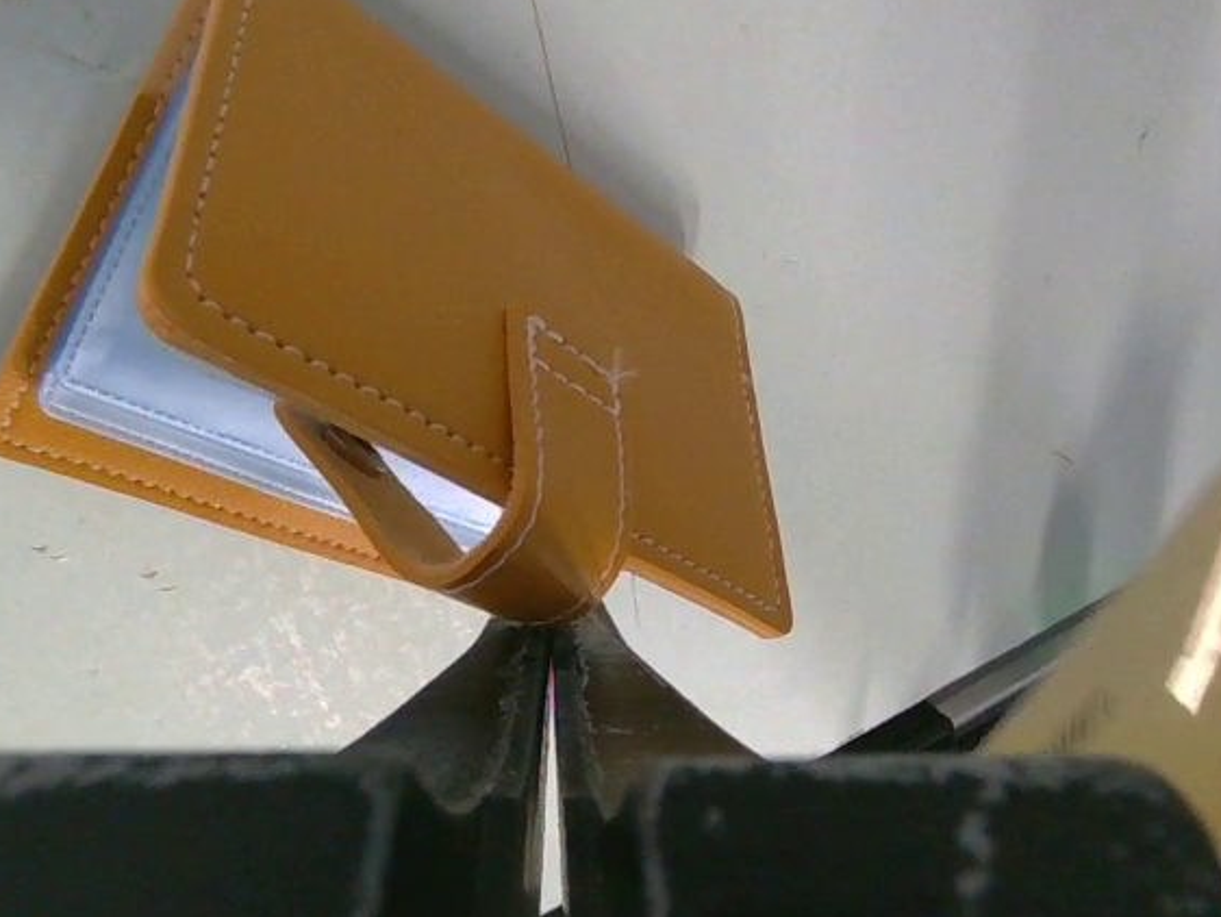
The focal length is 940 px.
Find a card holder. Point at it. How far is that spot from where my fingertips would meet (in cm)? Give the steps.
Where the fingertips would meet: pixel (550, 597), depth ≈ 14.9 cm
Card holder: pixel (372, 350), depth ≈ 9.3 cm
Forward = object depth − fingertip depth = 9.3 − 14.9 = -5.6 cm
Right of the fingertips ≈ -1.7 cm
Down from the fingertips ≈ -3.2 cm
Distance = √(forward² + right² + down²) = √((-5.6)² + (-1.7)² + (-3.2)²) = 6.7 cm
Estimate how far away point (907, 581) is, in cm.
27.6
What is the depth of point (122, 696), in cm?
17.7
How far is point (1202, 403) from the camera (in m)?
0.302
